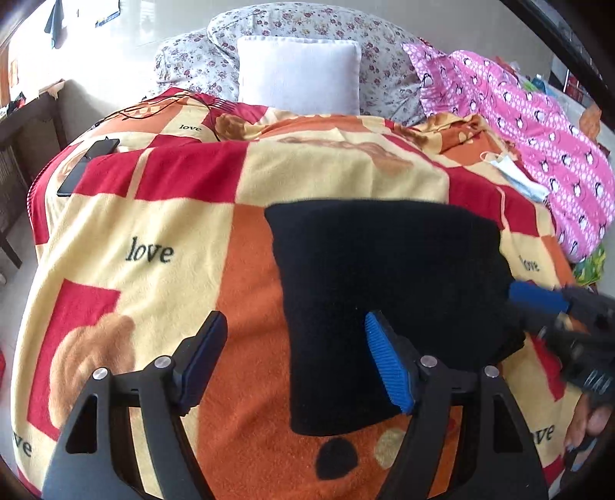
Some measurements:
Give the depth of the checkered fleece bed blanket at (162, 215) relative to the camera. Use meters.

0.198 meters

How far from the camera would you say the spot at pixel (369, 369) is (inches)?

4.1 inches

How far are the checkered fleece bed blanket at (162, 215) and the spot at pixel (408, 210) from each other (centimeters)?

21.2 centimeters

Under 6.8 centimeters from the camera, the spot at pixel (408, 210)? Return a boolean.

false

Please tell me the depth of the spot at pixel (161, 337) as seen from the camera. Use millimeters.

142 millimeters

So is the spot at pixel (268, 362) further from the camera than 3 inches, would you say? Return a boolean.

true

